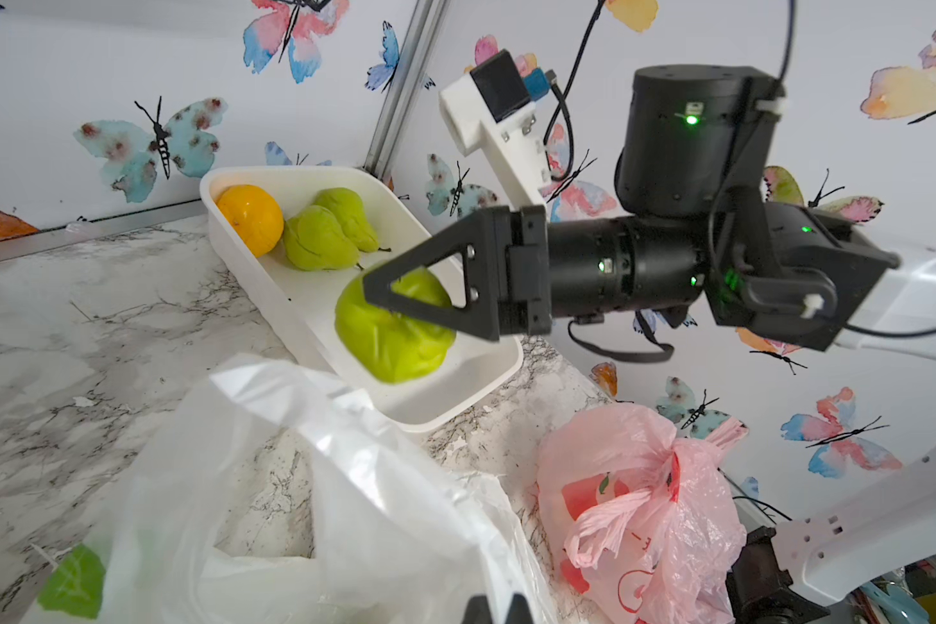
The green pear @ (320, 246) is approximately 70 millimeters in width.
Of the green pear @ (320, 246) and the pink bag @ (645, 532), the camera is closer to the pink bag.
